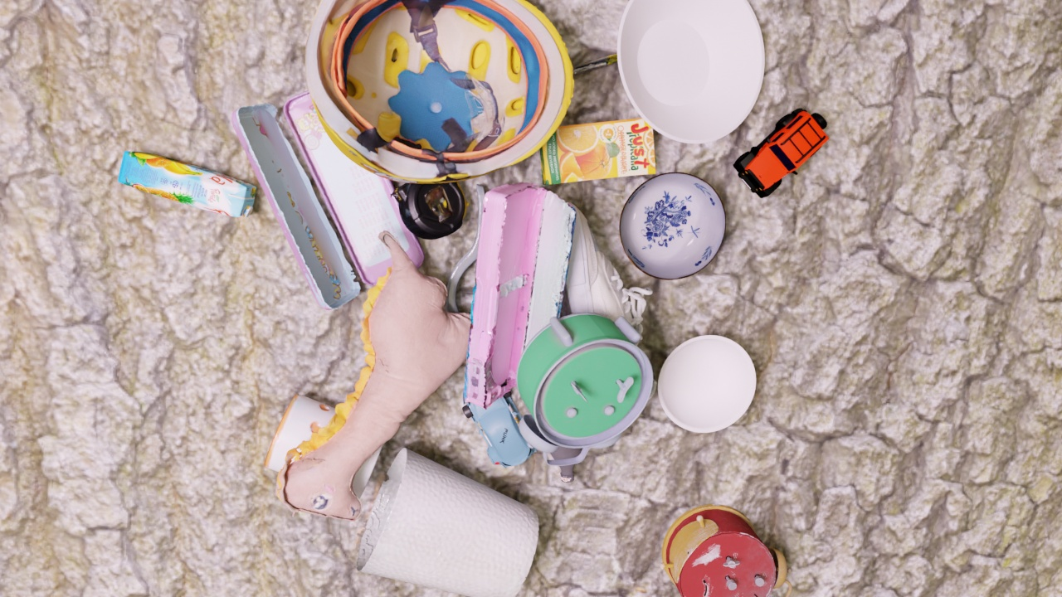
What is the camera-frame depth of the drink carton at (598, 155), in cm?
80.1
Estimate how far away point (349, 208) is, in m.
0.747
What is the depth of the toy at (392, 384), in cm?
75.7
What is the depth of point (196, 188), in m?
0.756
